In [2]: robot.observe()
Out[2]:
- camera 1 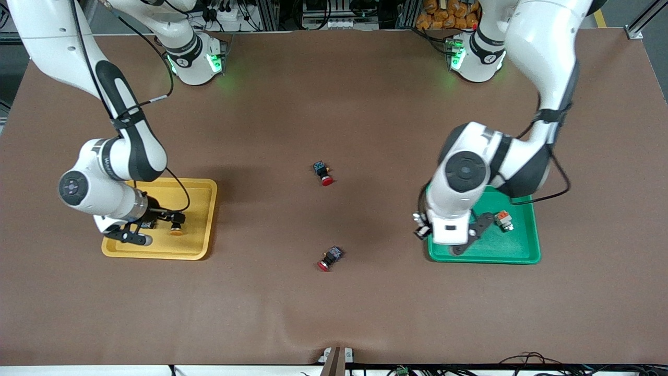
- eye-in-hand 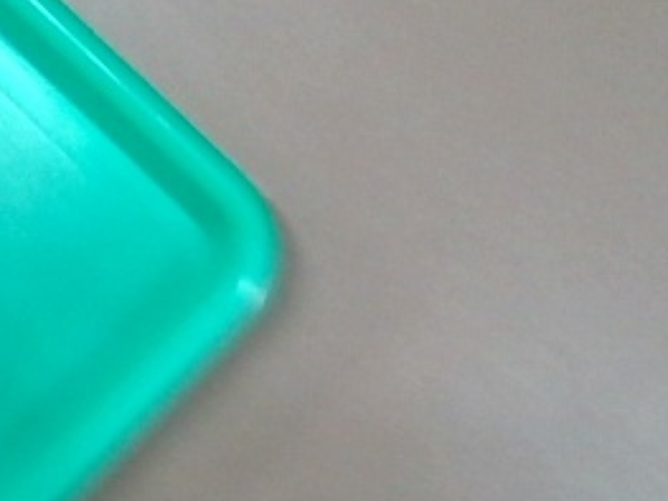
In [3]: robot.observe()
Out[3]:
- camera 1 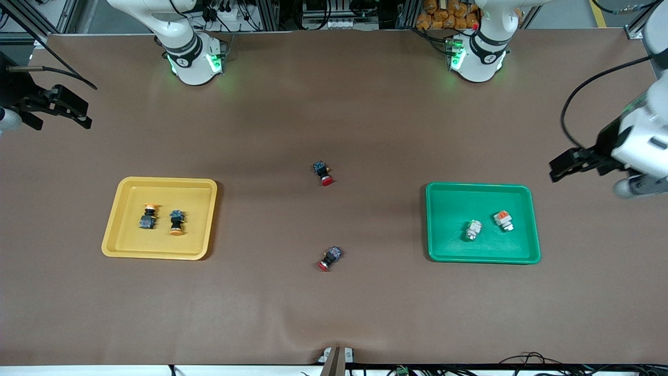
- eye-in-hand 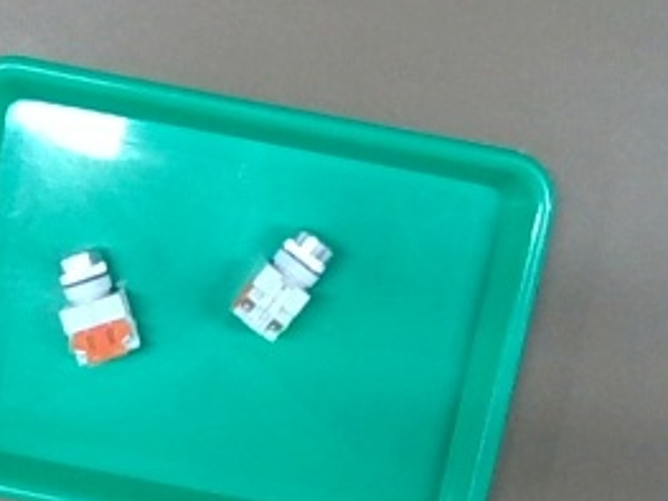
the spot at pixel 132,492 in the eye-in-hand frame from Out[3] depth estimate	0.573m
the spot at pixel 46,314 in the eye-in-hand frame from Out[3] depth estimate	0.570m
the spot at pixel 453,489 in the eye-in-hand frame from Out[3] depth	0.596m
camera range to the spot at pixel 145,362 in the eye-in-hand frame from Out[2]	0.301m
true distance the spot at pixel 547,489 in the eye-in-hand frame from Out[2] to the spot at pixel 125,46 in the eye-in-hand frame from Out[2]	0.198m
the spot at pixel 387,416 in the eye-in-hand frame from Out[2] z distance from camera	0.325m
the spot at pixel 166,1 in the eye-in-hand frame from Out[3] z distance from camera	0.562m
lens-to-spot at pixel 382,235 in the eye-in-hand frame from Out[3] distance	0.588m
